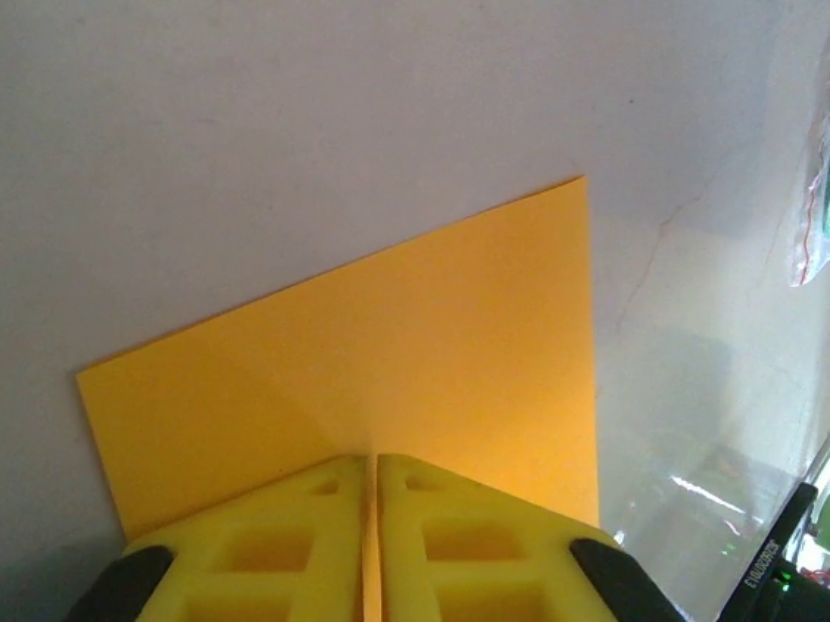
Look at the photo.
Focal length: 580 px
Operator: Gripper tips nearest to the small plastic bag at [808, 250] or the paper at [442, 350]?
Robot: Among the small plastic bag and the paper, the end effector's fingertips are closer to the paper.
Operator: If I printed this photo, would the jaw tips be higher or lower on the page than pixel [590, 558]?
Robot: In the photo, the jaw tips appear higher than pixel [590, 558].
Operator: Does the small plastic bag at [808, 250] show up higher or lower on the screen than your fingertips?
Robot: In the image, the small plastic bag at [808, 250] appears higher than the fingertips.
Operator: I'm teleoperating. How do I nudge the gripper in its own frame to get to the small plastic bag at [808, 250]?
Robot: The fingertips will meet the small plastic bag at [808, 250] after a gripper-frame move of 19.1 cm right, 2.8 cm down and 15.8 cm forward.
